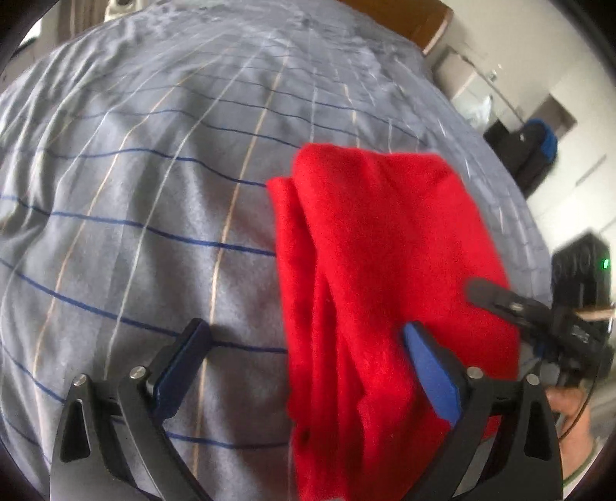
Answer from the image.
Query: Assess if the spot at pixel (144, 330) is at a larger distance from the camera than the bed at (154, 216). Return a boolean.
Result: False
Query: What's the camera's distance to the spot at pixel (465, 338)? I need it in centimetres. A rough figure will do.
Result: 10 cm.
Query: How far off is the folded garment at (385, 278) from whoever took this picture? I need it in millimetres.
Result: 112 mm.
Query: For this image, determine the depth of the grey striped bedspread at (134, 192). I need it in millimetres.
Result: 105 mm.
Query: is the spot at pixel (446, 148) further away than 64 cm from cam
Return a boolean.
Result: False
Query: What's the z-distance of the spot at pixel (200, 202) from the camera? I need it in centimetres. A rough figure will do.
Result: 12 cm.
